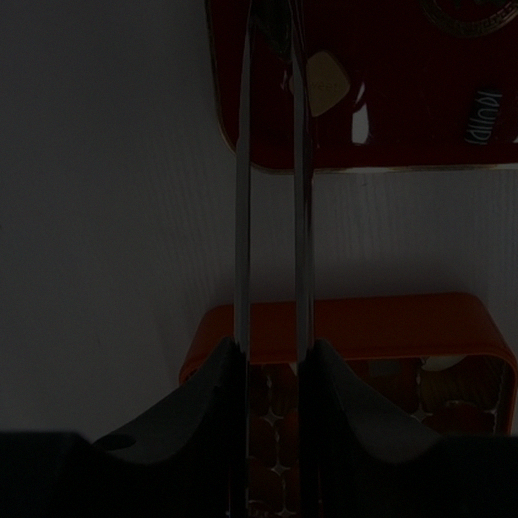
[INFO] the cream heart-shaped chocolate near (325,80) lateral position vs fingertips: Right by 23 millimetres.
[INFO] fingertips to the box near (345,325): 127 millimetres.
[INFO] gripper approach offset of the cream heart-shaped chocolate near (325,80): 141 millimetres.
